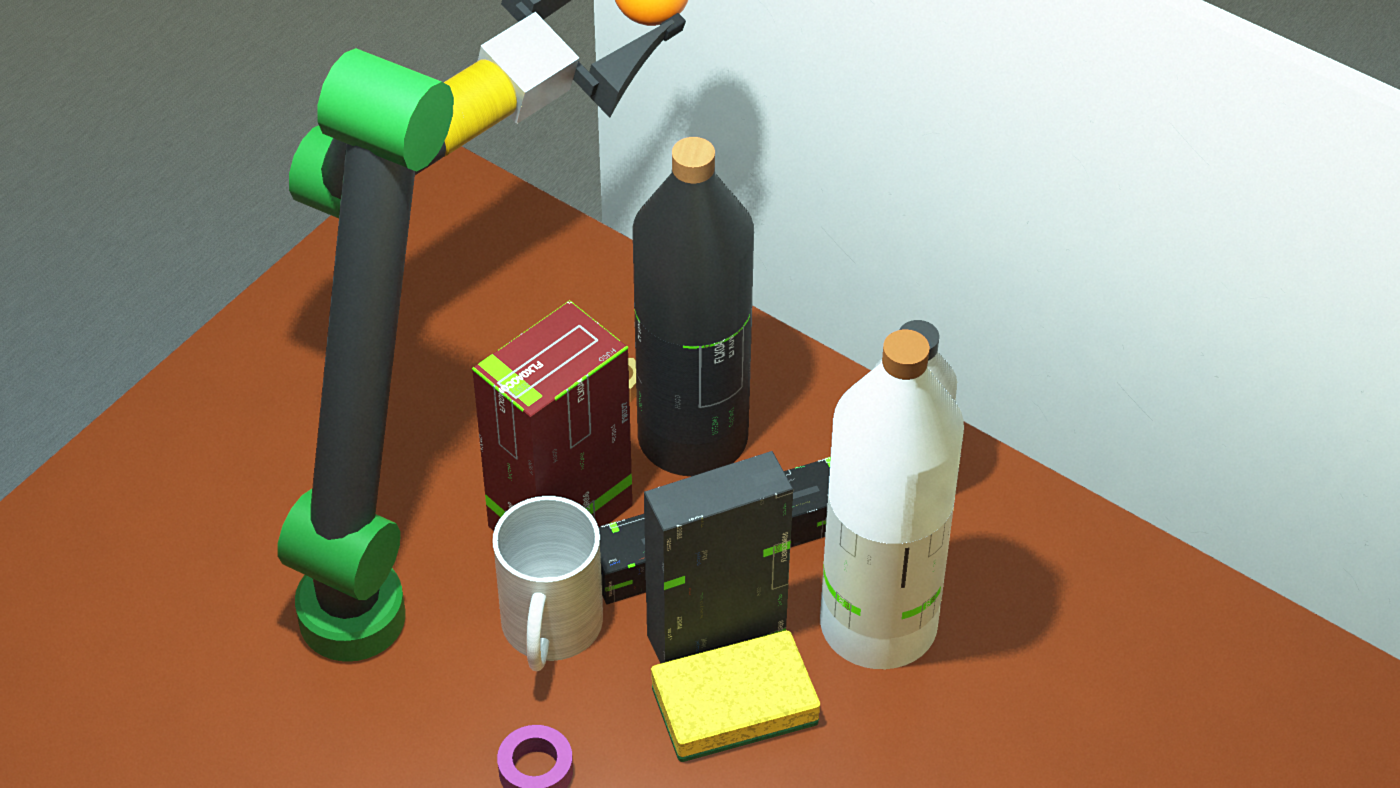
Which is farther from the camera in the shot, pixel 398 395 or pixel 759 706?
pixel 398 395

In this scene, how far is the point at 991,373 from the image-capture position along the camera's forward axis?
7.781ft

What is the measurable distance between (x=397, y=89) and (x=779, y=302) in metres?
0.954

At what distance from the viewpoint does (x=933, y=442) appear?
5.524 ft

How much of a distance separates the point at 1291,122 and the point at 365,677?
0.816m

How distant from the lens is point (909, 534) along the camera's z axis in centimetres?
173.9

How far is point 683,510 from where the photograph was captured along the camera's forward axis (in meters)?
1.737

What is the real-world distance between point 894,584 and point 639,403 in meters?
0.282

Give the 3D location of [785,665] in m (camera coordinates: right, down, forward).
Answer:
(0.062, 0.196, 1.833)

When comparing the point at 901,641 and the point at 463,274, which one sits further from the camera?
the point at 463,274

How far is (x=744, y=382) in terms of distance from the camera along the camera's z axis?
75.94 inches

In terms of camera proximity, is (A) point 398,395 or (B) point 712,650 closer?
(B) point 712,650

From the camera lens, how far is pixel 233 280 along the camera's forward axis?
2.985 meters

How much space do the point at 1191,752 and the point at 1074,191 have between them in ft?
1.760

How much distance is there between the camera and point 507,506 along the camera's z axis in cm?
189.6

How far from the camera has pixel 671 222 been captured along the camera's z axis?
5.874 feet

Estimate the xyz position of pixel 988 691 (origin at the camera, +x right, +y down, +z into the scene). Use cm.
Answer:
(21.1, 21.7, 185.2)
